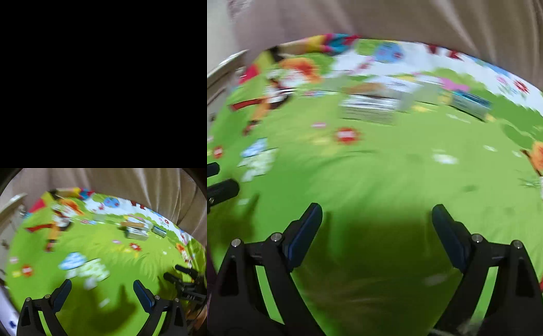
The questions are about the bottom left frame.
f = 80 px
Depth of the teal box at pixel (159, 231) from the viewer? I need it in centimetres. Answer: Depth: 27.6 cm.
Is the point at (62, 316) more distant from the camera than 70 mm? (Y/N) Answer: Y.
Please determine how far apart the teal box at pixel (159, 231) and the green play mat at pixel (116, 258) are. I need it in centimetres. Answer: About 26.7 cm apart.
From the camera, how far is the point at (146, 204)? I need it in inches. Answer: I'd estimate 14.3 in.
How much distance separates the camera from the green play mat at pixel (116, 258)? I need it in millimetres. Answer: Approximately 183 mm.
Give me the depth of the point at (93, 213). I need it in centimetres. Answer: 33.7 cm.
